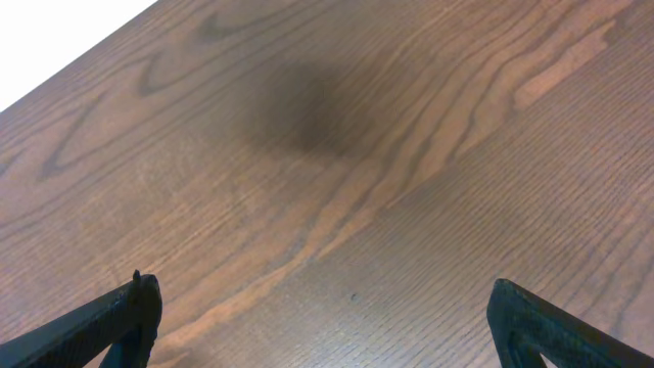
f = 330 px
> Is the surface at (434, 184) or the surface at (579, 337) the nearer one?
The surface at (579, 337)
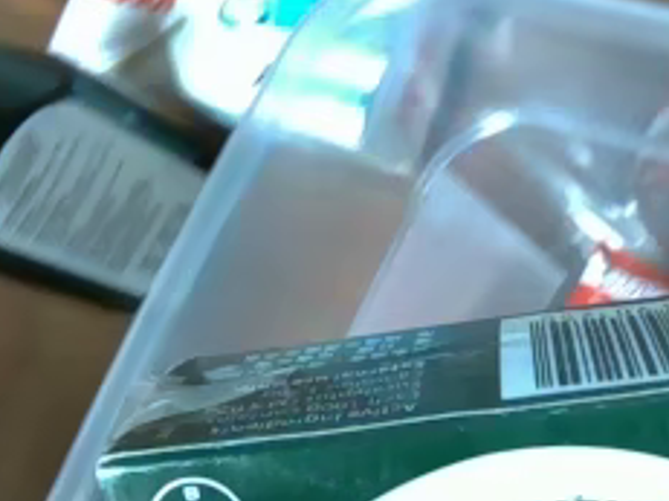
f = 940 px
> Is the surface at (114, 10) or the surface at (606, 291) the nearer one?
The surface at (606, 291)
